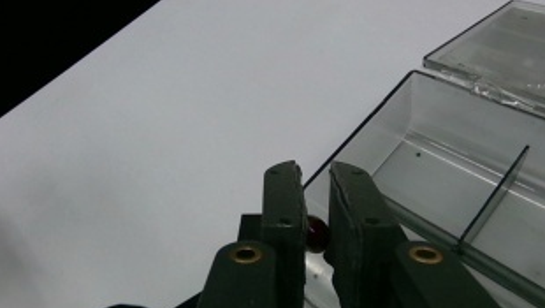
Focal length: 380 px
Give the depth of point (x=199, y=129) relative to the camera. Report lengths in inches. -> The distance from the camera to point (x=199, y=129) is 11in.
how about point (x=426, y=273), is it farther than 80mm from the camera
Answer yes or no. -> no
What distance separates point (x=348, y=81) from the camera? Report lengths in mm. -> The distance from the camera to point (x=348, y=81) is 265mm.
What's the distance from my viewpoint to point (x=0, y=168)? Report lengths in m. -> The depth of point (x=0, y=168) is 0.31m.
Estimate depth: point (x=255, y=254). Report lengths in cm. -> Point (x=255, y=254) has a depth from the camera of 7cm.
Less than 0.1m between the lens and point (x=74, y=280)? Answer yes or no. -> no
